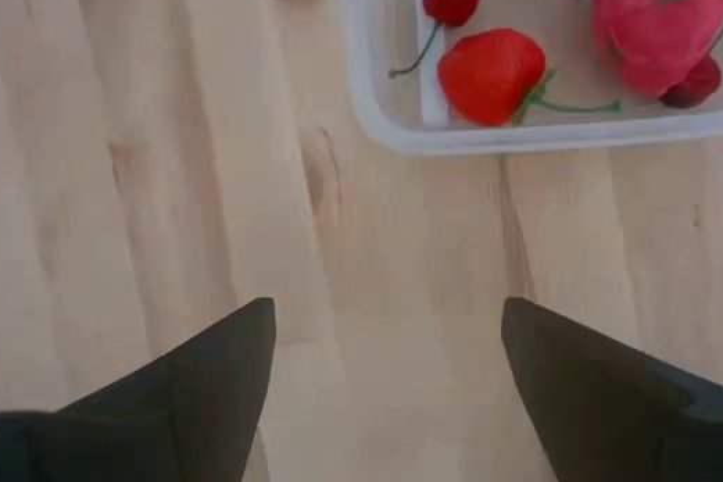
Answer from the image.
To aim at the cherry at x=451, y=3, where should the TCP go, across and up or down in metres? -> 0.031 right, 0.081 up
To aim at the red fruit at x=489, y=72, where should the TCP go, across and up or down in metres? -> 0.043 right, 0.053 up
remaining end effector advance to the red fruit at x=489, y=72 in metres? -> 0.094
